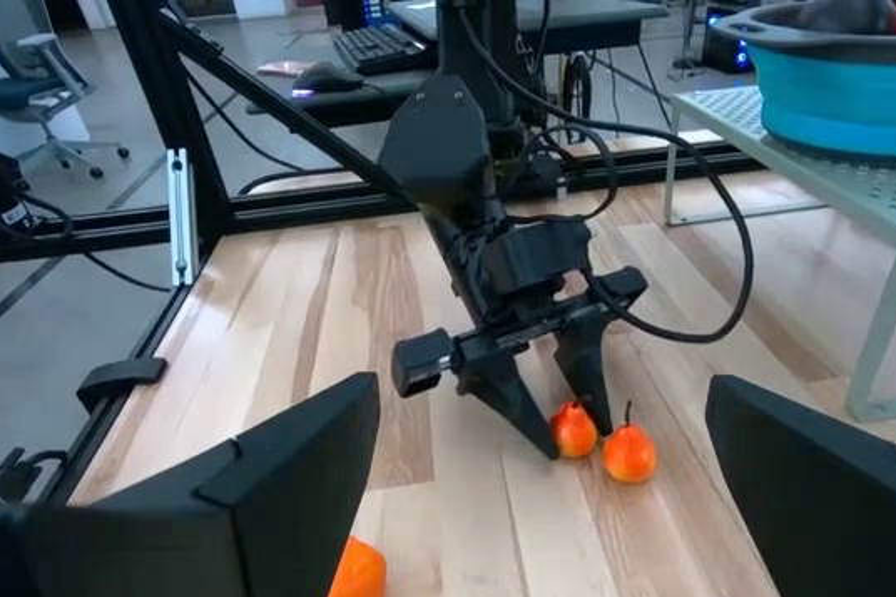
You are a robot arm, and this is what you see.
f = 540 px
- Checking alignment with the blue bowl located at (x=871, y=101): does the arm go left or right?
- right
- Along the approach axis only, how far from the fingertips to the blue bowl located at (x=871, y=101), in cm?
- 25.2 cm
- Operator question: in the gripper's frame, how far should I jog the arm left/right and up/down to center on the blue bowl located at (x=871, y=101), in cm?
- 21.5 cm right and 5.7 cm up
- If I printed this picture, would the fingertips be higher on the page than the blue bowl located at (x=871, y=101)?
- no
